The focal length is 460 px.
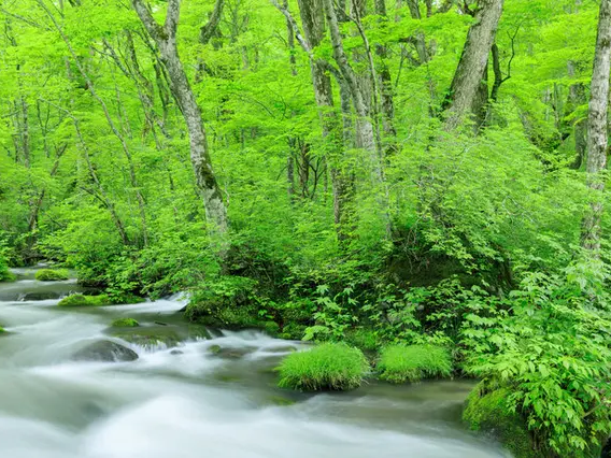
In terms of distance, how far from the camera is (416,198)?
25.1 feet

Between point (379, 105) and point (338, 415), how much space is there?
593cm

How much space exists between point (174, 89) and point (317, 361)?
655 centimetres

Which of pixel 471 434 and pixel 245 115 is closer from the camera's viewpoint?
pixel 471 434

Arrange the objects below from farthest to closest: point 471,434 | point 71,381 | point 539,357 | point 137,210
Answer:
point 137,210 → point 71,381 → point 471,434 → point 539,357

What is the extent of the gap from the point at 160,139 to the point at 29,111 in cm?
1173

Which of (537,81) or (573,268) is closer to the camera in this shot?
(573,268)

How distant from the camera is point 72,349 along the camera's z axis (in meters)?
7.20

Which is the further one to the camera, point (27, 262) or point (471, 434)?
point (27, 262)

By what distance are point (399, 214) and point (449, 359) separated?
8.58 ft

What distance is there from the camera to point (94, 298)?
37.8 ft

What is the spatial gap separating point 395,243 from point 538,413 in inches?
181

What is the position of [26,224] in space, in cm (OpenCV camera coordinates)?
(-1331, -23, 2169)

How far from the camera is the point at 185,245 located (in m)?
9.31

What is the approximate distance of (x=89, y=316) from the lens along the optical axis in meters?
9.77

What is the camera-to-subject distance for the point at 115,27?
11584mm

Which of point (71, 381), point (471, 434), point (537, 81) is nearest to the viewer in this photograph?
point (471, 434)

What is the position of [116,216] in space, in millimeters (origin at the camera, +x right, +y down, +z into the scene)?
(-5109, -335, 12330)

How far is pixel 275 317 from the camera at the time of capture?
31.3 feet

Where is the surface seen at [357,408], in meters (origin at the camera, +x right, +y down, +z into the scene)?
(0.64, 2.19, 5.61)

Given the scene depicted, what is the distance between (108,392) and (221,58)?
10.9 m

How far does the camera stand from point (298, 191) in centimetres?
1770

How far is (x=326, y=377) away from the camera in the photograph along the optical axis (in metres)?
6.23
